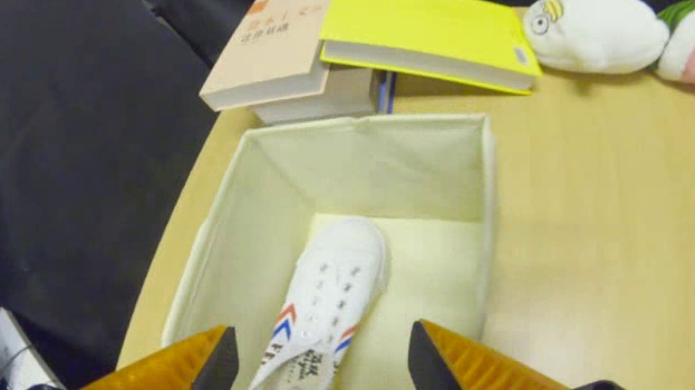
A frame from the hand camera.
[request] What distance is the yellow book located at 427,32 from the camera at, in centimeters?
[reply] Approximately 37.5 centimeters.
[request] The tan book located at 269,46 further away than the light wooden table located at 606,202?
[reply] Yes.
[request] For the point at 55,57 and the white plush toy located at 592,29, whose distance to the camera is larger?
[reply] The point at 55,57.
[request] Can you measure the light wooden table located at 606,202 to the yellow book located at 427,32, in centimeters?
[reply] Approximately 29.6 centimeters.
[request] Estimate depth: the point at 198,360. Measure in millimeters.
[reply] Approximately 110 millimeters.
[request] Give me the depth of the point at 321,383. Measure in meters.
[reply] Approximately 0.276 meters.
